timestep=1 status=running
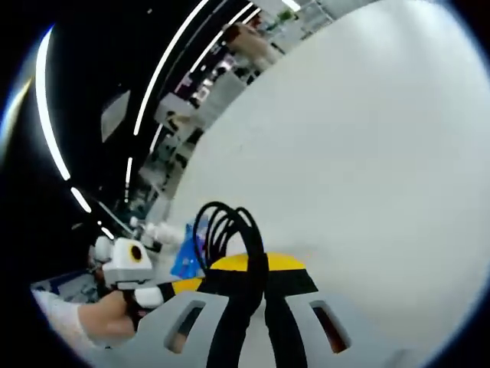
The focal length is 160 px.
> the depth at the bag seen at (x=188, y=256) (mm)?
296 mm
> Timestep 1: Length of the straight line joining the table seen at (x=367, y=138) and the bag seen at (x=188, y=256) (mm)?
373 mm
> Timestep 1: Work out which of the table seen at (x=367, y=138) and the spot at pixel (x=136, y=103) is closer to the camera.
The table seen at (x=367, y=138)
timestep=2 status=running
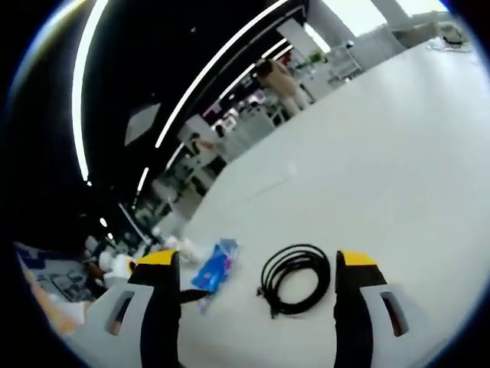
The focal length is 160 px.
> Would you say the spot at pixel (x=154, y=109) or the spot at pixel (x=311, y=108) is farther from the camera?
The spot at pixel (x=154, y=109)
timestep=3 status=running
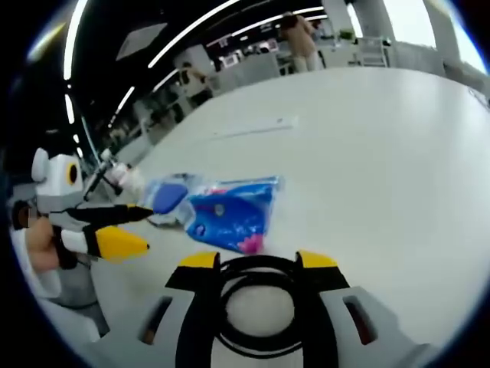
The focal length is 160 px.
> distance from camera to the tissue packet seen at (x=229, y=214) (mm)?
207 mm
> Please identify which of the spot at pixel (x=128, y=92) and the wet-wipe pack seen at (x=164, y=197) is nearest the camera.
The wet-wipe pack seen at (x=164, y=197)
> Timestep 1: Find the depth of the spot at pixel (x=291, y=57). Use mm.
548 mm
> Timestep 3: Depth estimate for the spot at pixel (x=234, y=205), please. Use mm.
203 mm
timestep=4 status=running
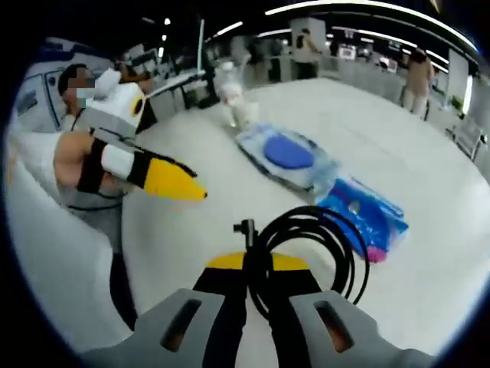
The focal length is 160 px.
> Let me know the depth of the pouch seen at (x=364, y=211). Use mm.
187 mm
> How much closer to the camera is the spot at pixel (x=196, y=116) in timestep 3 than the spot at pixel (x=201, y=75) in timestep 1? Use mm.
2090 mm
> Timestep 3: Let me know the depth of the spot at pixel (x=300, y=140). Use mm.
280 mm
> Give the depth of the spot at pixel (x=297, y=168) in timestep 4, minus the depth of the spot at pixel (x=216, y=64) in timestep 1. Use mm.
-2379 mm
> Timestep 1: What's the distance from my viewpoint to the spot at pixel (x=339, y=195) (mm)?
155 mm
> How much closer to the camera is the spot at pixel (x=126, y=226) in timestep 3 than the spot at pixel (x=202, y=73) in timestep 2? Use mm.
3095 mm
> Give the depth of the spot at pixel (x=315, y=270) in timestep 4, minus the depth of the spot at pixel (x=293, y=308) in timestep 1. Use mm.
113 mm
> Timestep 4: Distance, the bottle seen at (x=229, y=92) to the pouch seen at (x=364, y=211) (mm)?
379 mm
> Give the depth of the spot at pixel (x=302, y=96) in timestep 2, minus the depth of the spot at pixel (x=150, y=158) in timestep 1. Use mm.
-1793 mm
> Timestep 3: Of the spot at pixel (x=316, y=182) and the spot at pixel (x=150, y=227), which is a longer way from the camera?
The spot at pixel (x=150, y=227)
